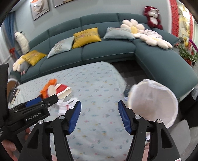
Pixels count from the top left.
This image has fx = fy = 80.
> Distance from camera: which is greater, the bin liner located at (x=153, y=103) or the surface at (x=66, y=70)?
That's the surface at (x=66, y=70).
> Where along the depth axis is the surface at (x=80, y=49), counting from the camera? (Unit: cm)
Around 95.8 centimeters.
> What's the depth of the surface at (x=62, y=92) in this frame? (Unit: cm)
Looks like 34.9 centimeters.
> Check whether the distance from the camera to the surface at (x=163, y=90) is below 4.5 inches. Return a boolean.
false
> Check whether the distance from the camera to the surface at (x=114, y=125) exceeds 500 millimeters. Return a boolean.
false
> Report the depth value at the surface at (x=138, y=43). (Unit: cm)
Roughly 85.0 centimeters from the viewpoint.
